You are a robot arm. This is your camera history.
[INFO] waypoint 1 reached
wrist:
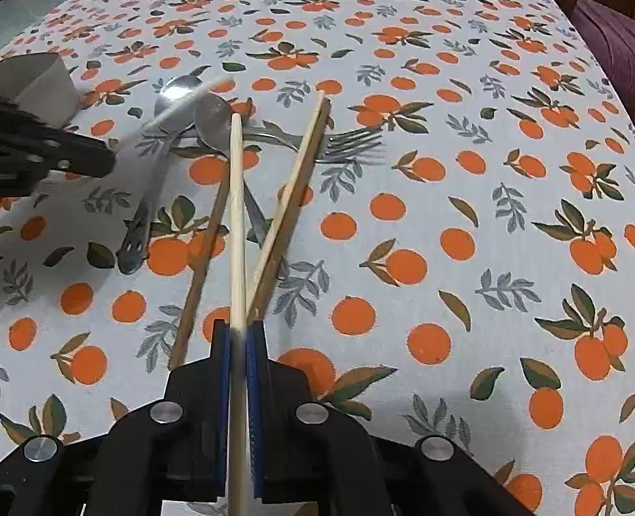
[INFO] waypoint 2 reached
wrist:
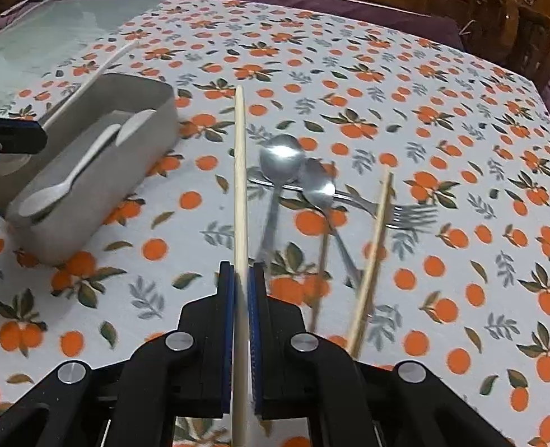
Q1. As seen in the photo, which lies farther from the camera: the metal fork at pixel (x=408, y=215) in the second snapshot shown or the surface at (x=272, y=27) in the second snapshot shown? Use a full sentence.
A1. Of the metal fork at pixel (x=408, y=215) in the second snapshot shown and the surface at (x=272, y=27) in the second snapshot shown, the more distant from the viewpoint is the surface at (x=272, y=27) in the second snapshot shown.

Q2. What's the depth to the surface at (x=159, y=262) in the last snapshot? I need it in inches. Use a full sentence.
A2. The distance between the camera and the surface at (x=159, y=262) in the last snapshot comes out to 10.2 in.

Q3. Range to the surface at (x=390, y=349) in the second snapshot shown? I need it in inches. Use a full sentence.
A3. The distance between the lens and the surface at (x=390, y=349) in the second snapshot shown is 8.9 in.

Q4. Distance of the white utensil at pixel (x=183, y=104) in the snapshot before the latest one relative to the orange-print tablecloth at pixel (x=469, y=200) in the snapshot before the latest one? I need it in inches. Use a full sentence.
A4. The actual distance between the orange-print tablecloth at pixel (x=469, y=200) in the snapshot before the latest one and the white utensil at pixel (x=183, y=104) in the snapshot before the latest one is close to 7.9 in.

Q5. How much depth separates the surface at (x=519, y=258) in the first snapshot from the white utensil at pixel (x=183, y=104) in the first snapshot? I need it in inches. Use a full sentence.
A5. With the surface at (x=519, y=258) in the first snapshot set to zero depth, the white utensil at pixel (x=183, y=104) in the first snapshot sits at 1.7 in.

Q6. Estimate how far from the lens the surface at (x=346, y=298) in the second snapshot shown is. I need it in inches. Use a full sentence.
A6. The surface at (x=346, y=298) in the second snapshot shown lies at roughly 9.8 in from the camera.

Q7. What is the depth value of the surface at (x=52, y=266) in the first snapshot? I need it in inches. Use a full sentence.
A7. The distance between the lens and the surface at (x=52, y=266) in the first snapshot is 8.1 in.

